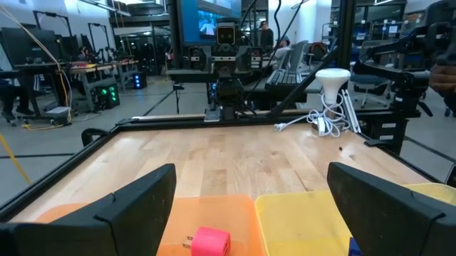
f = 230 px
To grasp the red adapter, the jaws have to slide left.
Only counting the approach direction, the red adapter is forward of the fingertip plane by 105 mm.
